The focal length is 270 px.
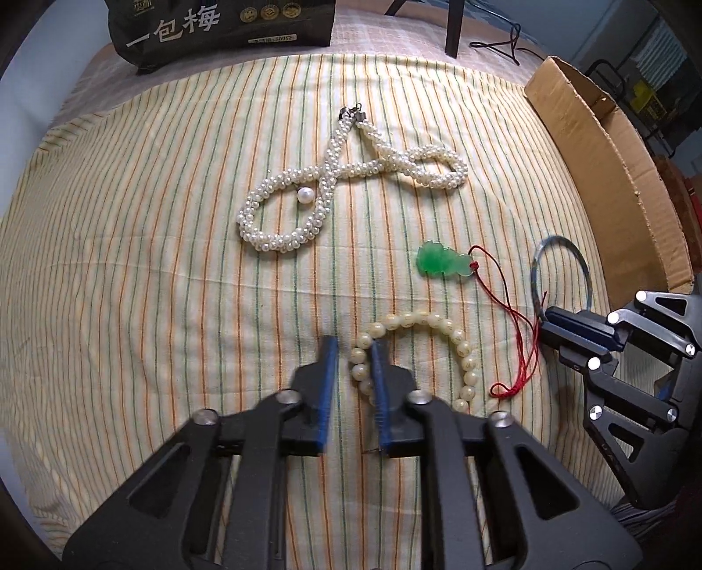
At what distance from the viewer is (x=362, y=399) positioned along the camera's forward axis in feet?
0.377

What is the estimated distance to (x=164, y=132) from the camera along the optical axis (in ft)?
0.456

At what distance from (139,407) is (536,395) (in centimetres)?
22.3

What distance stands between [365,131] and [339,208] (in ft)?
0.193

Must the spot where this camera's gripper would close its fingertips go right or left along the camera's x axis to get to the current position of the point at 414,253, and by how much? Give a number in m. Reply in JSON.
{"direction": "right", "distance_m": 0.032}

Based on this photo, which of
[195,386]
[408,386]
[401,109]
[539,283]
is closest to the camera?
[408,386]

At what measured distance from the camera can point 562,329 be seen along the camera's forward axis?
118 mm

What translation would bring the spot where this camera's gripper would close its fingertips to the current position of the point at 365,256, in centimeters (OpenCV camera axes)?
(0.7, -4.5, 0.2)

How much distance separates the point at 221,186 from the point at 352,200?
0.074 metres

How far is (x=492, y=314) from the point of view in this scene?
5.17 inches

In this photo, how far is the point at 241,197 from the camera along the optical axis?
0.133m

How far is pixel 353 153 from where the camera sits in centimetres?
14.9

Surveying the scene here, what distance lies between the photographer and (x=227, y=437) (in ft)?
0.204

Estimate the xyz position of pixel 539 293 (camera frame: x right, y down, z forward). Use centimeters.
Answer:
(11.6, 1.1, 13.8)

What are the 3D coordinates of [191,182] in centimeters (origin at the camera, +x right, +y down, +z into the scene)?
(-9.3, -5.5, 13.1)

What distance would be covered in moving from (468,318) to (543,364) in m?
0.064

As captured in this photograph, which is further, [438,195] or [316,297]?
[438,195]

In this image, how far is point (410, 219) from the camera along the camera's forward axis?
140 millimetres

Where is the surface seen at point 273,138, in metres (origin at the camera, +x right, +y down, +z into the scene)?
(-0.047, -0.085, 0.146)

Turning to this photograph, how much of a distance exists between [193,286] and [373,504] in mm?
143

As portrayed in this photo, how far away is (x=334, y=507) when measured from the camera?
98mm

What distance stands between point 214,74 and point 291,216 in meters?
0.165

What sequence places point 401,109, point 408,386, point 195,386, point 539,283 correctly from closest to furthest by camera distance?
point 408,386, point 195,386, point 539,283, point 401,109

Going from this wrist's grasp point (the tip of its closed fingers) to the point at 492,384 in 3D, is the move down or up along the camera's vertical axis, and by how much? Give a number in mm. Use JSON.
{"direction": "down", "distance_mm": 22}

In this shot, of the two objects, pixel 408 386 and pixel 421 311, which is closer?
pixel 408 386

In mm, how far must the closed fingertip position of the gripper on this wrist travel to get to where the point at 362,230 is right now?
59

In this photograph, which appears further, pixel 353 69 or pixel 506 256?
pixel 353 69
